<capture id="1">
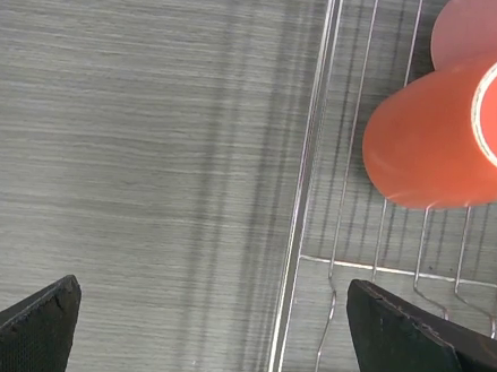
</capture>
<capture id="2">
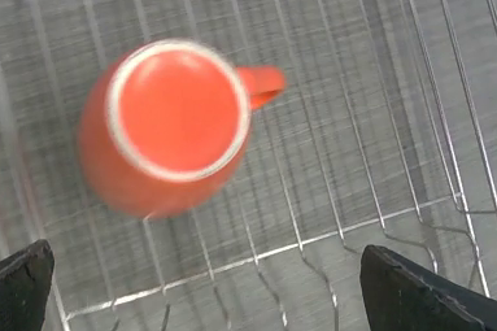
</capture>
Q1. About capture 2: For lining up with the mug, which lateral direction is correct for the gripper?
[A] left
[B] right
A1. A

